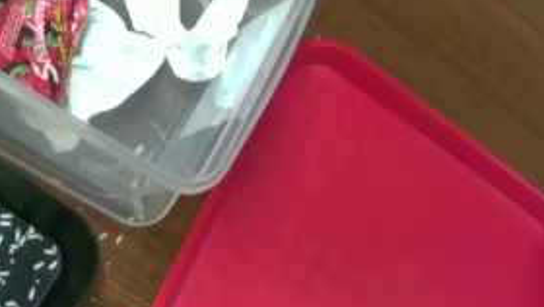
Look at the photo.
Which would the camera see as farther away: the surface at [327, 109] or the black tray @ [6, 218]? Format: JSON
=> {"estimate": "surface at [327, 109]"}
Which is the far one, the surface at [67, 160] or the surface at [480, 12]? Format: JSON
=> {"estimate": "surface at [480, 12]"}
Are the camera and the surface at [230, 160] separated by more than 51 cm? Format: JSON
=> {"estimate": false}
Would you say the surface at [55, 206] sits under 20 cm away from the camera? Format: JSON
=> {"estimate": false}
